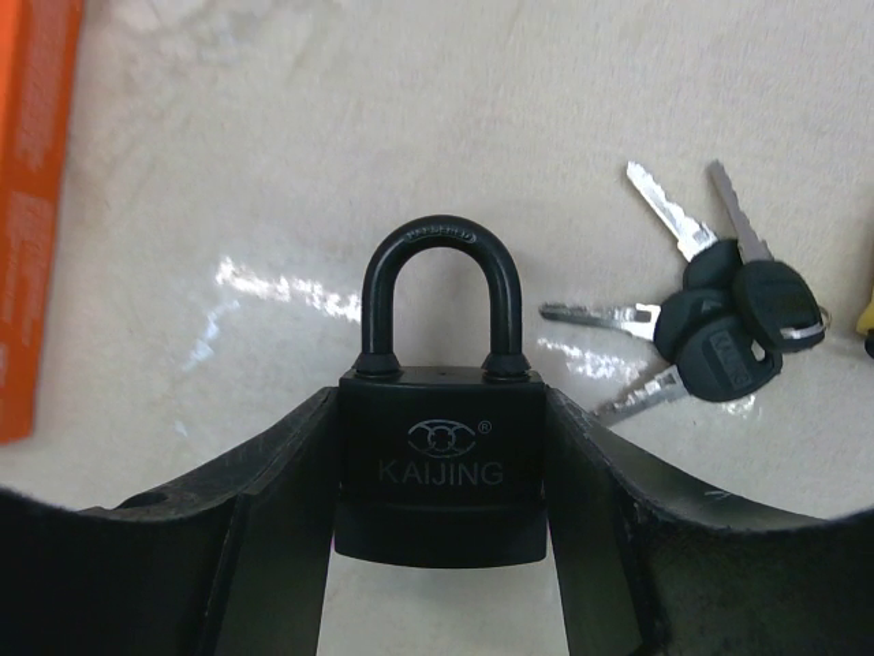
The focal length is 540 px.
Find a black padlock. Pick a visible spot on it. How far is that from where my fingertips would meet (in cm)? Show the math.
Where the fingertips would meet: at (442, 401), depth ≈ 14.9 cm
Black padlock: at (440, 465), depth ≈ 13.1 cm
Ahead = object depth - fingertip depth = 13.1 - 14.9 = -1.8 cm
Right of the fingertips ≈ 0.0 cm
Down from the fingertips ≈ 1.3 cm
Total distance = √(ahead² + right² + down²) = √((-1.8)² + 0.0² + 1.3²) = 2.2 cm
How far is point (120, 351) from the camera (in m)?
0.184
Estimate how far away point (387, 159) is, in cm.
17.7
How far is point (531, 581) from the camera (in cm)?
17.5
